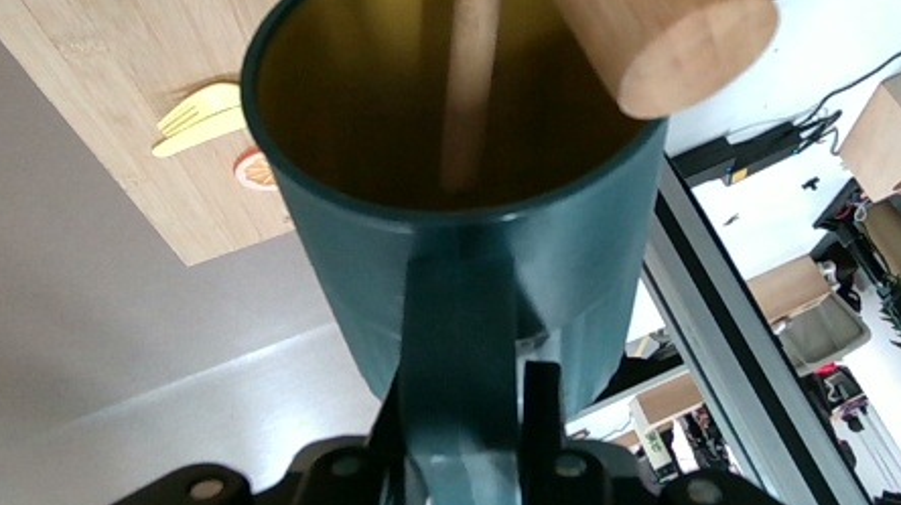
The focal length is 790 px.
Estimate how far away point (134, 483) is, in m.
1.06
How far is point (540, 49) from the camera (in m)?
0.19
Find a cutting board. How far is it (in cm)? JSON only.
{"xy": [116, 37], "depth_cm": 41.4}
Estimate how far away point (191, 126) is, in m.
0.49
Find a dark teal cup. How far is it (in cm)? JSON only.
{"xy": [494, 276], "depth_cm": 13.3}
